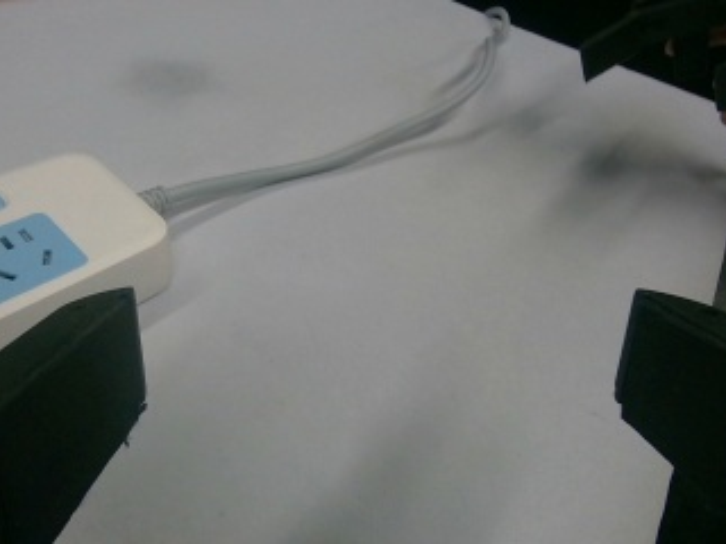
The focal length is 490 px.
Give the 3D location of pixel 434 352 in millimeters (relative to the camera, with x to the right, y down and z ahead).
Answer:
(30, 34, 209)

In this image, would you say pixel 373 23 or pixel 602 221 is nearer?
pixel 602 221

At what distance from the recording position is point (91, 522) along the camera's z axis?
137mm

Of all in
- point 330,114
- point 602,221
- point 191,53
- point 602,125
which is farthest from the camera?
point 602,125

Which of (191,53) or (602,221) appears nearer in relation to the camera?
(602,221)

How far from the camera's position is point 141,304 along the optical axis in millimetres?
193

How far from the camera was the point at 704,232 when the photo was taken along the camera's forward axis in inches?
12.72

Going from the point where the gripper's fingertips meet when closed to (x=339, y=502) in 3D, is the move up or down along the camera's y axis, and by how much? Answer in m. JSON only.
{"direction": "down", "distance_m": 0.066}

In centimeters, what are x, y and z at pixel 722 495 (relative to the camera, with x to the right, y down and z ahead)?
(4.8, 3.0, 6.9)

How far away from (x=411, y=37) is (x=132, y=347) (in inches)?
17.60

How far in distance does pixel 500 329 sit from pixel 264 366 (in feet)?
0.353

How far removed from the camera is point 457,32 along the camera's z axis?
1.599ft

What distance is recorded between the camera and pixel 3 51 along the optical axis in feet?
0.990

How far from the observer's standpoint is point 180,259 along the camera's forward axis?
21.4 centimetres

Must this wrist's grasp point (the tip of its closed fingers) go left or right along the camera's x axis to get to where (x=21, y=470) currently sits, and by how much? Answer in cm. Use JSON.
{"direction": "left", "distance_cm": 4.4}

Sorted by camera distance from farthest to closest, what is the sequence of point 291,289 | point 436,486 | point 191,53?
point 191,53, point 291,289, point 436,486

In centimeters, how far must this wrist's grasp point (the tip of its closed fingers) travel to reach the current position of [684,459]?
6.2

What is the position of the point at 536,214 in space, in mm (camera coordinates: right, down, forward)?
(102, -34, 298)

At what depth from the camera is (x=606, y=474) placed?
18.6cm

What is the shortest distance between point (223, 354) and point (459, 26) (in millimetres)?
450

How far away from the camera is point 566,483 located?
180 millimetres

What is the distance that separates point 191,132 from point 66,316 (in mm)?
235

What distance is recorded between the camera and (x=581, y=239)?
290 millimetres

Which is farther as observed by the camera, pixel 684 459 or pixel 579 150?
pixel 579 150

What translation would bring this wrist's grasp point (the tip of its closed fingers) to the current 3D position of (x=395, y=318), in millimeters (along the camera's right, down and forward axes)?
(11, 13, 104)

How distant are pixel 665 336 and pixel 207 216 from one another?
204 millimetres

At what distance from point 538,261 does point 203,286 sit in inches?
6.80
